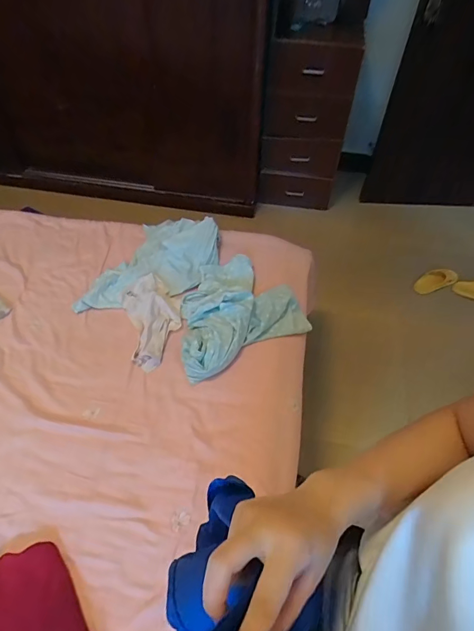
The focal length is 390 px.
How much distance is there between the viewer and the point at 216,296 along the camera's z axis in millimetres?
1025

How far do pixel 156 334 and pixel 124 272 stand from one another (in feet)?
0.807

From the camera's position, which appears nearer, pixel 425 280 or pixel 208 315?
pixel 208 315

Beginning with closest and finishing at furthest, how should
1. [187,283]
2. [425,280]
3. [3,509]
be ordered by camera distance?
[3,509]
[187,283]
[425,280]

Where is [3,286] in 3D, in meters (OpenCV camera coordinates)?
(-0.656, -0.081, 1.104)

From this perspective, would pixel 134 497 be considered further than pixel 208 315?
No

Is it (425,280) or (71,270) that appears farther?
(425,280)

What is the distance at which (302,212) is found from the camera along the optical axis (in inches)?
89.70

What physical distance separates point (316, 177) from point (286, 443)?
1.528 meters

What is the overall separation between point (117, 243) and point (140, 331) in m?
0.384

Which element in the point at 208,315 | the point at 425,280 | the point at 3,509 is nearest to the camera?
the point at 3,509

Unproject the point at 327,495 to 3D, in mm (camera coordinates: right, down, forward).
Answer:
(74, 147, 319)

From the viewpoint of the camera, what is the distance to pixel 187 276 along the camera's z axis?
1.113 meters

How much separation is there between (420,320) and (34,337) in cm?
161.0

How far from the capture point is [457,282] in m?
1.777

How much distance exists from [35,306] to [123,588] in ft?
2.389

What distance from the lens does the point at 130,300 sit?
106.4 centimetres

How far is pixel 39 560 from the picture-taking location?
0.702m

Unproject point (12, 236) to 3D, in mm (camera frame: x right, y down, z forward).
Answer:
(-702, -248, 1228)

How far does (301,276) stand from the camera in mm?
1498

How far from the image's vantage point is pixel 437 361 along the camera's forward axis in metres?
1.836

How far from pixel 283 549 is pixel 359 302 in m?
1.687

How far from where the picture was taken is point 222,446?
83.9 centimetres
